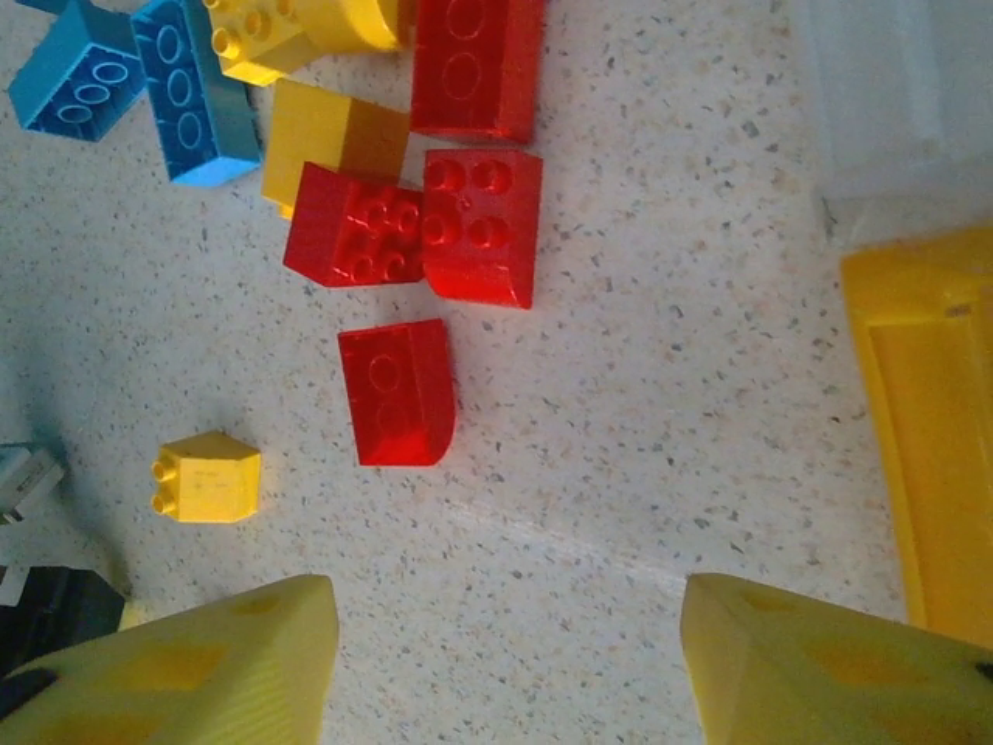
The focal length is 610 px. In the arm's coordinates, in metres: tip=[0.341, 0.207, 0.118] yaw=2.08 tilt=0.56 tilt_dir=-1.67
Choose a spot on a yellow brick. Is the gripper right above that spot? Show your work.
Yellow brick: at (332, 131)
Spot straight below the gripper: (664, 442)
Error right in the image ≈ -0.095 m
Error up in the image ≈ 0.095 m
Image right, in the arm's axes = (cos(yaw), sin(yaw)) = (cos(2.08), sin(2.08)) = (-0.487, 0.873)
Image up, in the arm's axes = (-sin(yaw), cos(yaw)) = (-0.873, -0.487)
Move = error right * image right + error up * image up = -0.095 * (-0.487, 0.873) + 0.095 * (-0.873, -0.487) = (-0.037, -0.129) m
Goal = tip + move = (0.341, 0.207) + (-0.037, -0.129) = (0.304, 0.078) m
Length of the move = sqrt((-0.037)^2 + (-0.129)^2) = 0.134 m
Lined up (within 0.02 m)? 0.134 >= 0.02, so no
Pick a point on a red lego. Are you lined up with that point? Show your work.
Red lego: at (397, 365)
Spot straight below the gripper: (664, 442)
Error right in the image ≈ -0.081 m
Error up in the image ≈ 0.023 m
Image right, in the arm's axes = (cos(yaw), sin(yaw)) = (cos(2.08), sin(2.08)) = (-0.487, 0.873)
Image up, in the arm's axes = (-sin(yaw), cos(yaw)) = (-0.873, -0.487)
Move = error right * image right + error up * image up = -0.081 * (-0.487, 0.873) + 0.023 * (-0.873, -0.487) = (0.019, -0.082) m
Goal = tip + move = (0.341, 0.207) + (0.019, -0.082) = (0.360, 0.125) m
Length of the move = sqrt(0.019^2 + (-0.082)^2) = 0.084 m
Lined up (within 0.02 m)? 0.084 >= 0.02, so no
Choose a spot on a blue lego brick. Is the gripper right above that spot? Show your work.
Blue lego brick: at (205, 117)
Spot straight below the gripper: (664, 442)
Error right in the image ≈ -0.166 m
Error up in the image ≈ 0.112 m
Image right, in the arm's axes = (cos(yaw), sin(yaw)) = (cos(2.08), sin(2.08)) = (-0.487, 0.873)
Image up, in the arm's axes = (-sin(yaw), cos(yaw)) = (-0.873, -0.487)
Move = error right * image right + error up * image up = -0.166 * (-0.487, 0.873) + 0.112 * (-0.873, -0.487) = (-0.017, -0.199) m
Goal = tip + move = (0.341, 0.207) + (-0.017, -0.199) = (0.324, 0.008) m
Length of the move = sqrt((-0.017)^2 + (-0.199)^2) = 0.200 m
Lined up (within 0.02 m)? 0.200 >= 0.02, so no
